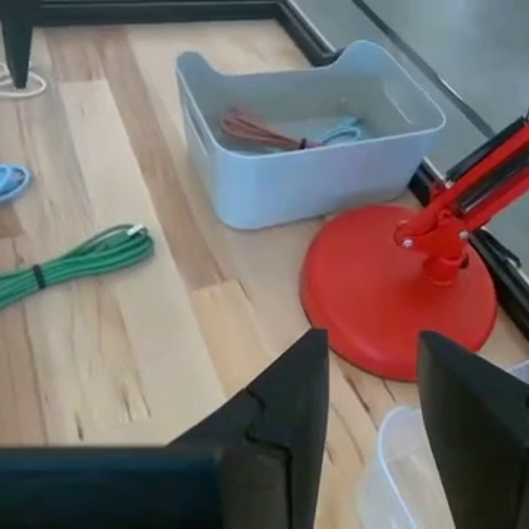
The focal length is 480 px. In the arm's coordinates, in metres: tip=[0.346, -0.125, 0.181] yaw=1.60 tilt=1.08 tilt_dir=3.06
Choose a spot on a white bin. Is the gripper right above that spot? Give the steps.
White bin: at (274, 188)
Spot straight below the gripper: below the image
Offset right in the image ≈ -0.024 m
Offset up in the image ≈ 0.215 m
Image right, in the arm's axes = (cos(yaw), sin(yaw)) = (cos(1.60), sin(1.60)) = (-0.029, 1.000)
Image up, in the arm's axes = (-sin(yaw), cos(yaw)) = (-1.000, -0.029)
Move = offset right × image right + offset up × image up = -0.024 × (-0.029, 1.000) + 0.215 × (-1.000, -0.029) = (-0.214, -0.030) m
Target = tip + move = (0.346, -0.125) + (-0.214, -0.030) = (0.132, -0.155) m
Length of the move = √((-0.214)² + (-0.030)²) = 0.216 m
Lined up (within 0.02 m)? 0.216 ≥ 0.02, so no
